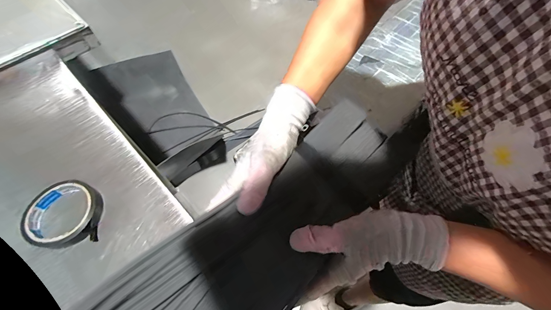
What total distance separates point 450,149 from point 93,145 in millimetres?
504

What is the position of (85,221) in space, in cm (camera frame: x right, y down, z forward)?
(-25.5, 8.9, 35.7)

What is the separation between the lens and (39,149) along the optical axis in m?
0.43

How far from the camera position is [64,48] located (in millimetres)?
580

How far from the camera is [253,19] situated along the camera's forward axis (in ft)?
6.12

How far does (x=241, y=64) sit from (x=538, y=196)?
1.77 metres

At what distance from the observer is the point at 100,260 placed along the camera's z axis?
0.35 meters

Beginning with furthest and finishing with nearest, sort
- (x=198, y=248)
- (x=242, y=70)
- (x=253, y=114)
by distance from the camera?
(x=242, y=70)
(x=253, y=114)
(x=198, y=248)

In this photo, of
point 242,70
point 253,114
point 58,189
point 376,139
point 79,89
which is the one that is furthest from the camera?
point 242,70

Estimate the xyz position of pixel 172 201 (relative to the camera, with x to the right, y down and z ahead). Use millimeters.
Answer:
(-150, 67, 387)

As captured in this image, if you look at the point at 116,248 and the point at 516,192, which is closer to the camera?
the point at 516,192

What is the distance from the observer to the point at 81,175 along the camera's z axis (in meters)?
0.41

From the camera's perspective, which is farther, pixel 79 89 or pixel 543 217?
pixel 79 89

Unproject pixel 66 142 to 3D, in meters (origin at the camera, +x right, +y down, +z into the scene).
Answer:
(-0.345, -0.021, 0.439)

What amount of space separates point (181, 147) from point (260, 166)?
3.884 feet

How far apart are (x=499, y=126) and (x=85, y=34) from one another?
75.1cm

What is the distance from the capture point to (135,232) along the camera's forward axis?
1.201 feet

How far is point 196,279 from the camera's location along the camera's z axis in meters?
0.25

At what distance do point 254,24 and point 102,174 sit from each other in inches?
68.33

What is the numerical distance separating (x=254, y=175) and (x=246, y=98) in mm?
1516

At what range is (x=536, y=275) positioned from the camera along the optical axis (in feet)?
0.68

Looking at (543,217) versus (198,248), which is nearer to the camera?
(543,217)

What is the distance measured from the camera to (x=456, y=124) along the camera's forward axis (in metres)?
0.23
